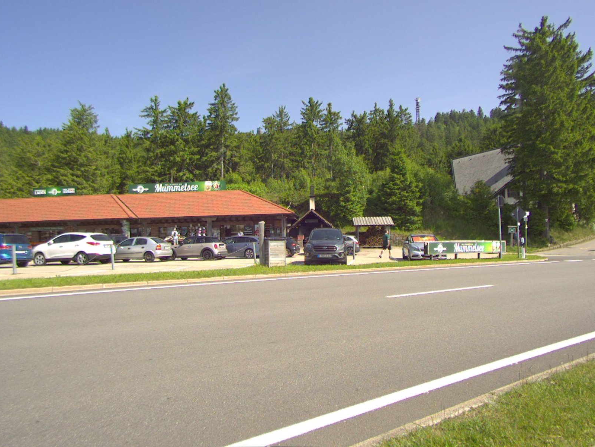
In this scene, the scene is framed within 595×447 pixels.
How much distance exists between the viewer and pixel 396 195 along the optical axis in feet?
127

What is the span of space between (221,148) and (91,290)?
197 feet

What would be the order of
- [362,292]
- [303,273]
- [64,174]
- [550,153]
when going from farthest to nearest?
[64,174] → [550,153] → [303,273] → [362,292]

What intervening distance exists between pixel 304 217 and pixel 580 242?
25545 mm

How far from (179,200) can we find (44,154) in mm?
36134

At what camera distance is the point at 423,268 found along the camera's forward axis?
1317 centimetres

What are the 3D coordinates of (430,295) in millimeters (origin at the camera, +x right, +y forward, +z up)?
(2847, 8033, -1493)

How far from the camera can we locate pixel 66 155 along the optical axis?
186 ft

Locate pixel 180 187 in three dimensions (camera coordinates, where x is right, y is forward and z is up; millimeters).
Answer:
(-12924, 39709, 3737)

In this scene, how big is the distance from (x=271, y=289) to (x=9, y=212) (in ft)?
131

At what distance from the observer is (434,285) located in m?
9.45

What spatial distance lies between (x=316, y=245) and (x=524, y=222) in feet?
93.0

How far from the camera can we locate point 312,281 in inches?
376

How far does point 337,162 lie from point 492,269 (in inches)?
1201

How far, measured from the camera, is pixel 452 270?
41.6ft

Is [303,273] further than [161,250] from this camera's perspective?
No

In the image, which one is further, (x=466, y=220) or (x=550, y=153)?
(x=466, y=220)

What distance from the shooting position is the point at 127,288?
793cm

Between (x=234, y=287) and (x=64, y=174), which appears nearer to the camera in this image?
(x=234, y=287)

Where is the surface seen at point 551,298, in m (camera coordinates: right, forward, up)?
(5.43, 8.14, -1.54)

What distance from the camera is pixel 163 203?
118 feet

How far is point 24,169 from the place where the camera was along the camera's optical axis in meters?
55.6

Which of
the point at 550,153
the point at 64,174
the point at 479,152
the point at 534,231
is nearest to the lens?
the point at 550,153
